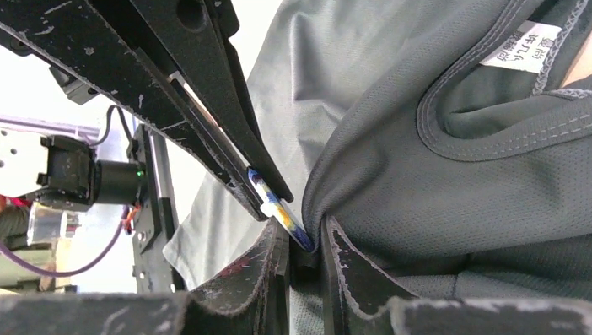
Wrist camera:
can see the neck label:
true
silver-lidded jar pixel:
no silver-lidded jar visible
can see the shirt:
true
